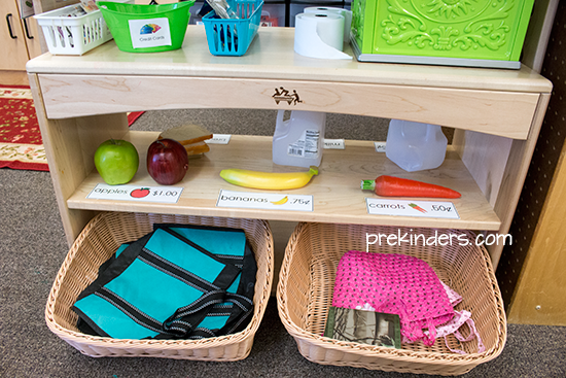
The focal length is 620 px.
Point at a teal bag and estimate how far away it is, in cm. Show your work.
Location: (172, 286)
Edge pixels: (73, 309), (254, 266)
Apparent span = sqrt((254 - 73)^2 + (309 - 266)^2) = 186 px
Actual span ≈ 35.1 cm
Distance = focal length * actual span / apparent span = 620 * 35.1 / 186 = 117.0 cm
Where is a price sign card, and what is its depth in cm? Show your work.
Location: (264, 201)
Edge pixels: (218, 198), (312, 203)
Apparent span = sqrt((312 - 218)^2 + (203 - 198)^2) = 94 px
Actual span ≈ 17.2 cm
Distance = focal length * actual span / apparent span = 620 * 17.2 / 94 = 113.4 cm
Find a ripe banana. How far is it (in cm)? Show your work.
Location: (268, 178)
Edge pixels: (220, 176), (316, 174)
Apparent span = sqrt((316 - 220)^2 + (176 - 174)^2) = 96 px
Actual span ≈ 18.2 cm
Distance = focal length * actual span / apparent span = 620 * 18.2 / 96 = 117.5 cm
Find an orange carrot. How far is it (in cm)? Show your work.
Location: (407, 187)
Edge pixels: (361, 183), (461, 195)
Apparent span = sqrt((461 - 361)^2 + (195 - 183)^2) = 101 px
Actual span ≈ 18.7 cm
Distance = focal length * actual span / apparent span = 620 * 18.7 / 101 = 114.8 cm
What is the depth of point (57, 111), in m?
1.062
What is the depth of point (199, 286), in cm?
117.0
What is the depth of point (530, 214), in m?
1.137
